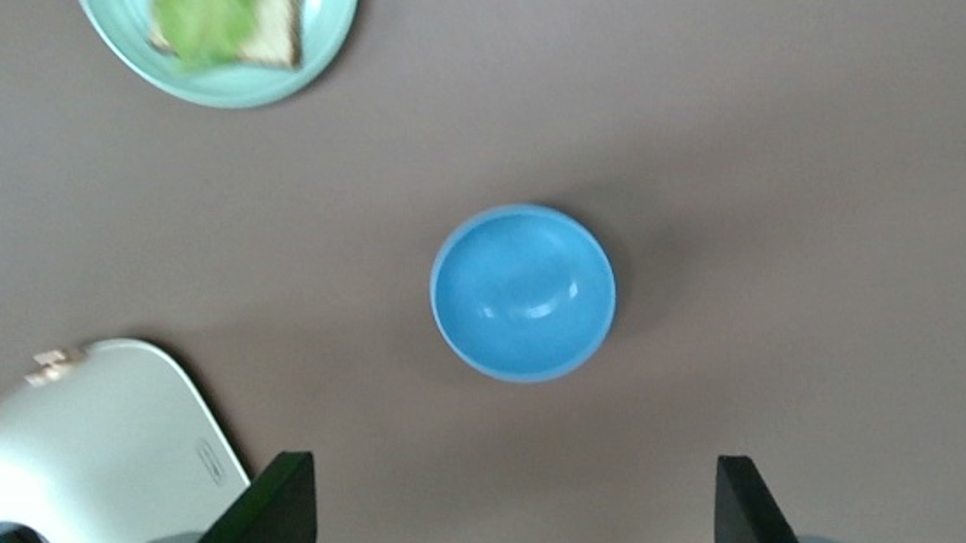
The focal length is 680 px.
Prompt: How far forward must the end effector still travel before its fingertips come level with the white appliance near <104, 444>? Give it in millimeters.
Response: Around 287 mm

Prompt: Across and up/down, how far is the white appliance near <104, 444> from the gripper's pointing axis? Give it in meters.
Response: Left: 0.304 m / down: 0.121 m

